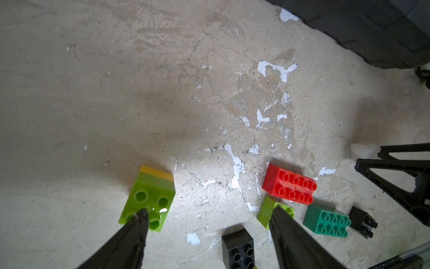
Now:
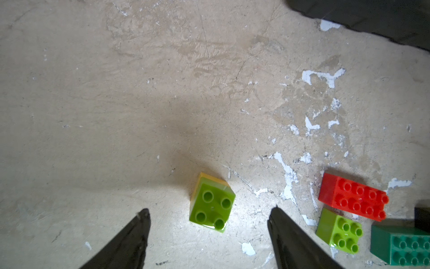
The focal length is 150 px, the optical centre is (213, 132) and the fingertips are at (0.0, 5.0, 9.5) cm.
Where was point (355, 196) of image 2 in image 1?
[292, 185]
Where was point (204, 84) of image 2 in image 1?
[149, 62]
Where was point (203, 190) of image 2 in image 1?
[135, 190]
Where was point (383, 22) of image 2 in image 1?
[333, 22]
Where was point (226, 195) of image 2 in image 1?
[164, 193]
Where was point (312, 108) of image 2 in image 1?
[264, 101]
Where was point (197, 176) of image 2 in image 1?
[137, 170]
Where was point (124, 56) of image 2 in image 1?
[25, 6]
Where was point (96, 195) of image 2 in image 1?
out of view
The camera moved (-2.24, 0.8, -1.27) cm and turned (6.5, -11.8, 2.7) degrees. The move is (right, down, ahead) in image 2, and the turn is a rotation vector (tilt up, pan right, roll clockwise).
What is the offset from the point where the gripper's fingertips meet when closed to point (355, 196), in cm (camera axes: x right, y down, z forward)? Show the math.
Match in image 1: (292, 185)
Lens distortion: small, but non-square pixels can throw off triangulation
Depth ≈ 16.3 cm
Right of the camera ≈ 15.5 cm
Down from the camera ≈ 6.5 cm
From the fingertips = (right, down, depth) - fingertips = (15.5, 6.5, 16.3) - (0.0, 5.0, 9.5) = (15.5, 1.5, 6.8) cm
If I closed now, would that point be between the fingertips? no
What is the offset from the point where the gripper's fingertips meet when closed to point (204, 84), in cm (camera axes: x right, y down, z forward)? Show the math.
Match in image 1: (149, 62)
Lens distortion: small
Without the rotation = (149, 62) rotated by (-6.5, 11.8, -2.7) degrees = (182, 87)
Disparity in x = 182 - 204 = -22 px
Pixels from centre = 182 - 213 = -31 px
Depth = (focal length × move right - pixels from centre × move ahead) / disparity = (150 × (-2.24) - (-31) × (-1.27)) / (-22) = (-336 - 39.37) / (-22) = -375.37 / (-22) = 17.1 cm
Right of the camera ≈ -1.0 cm
Down from the camera ≈ -5.0 cm
From the fingertips = (right, down, depth) - fingertips = (-1.0, -5.0, 17.1) - (0.0, 5.0, 9.5) = (-1.0, -10.0, 7.6) cm
If I closed now, would that point be between the fingertips? no
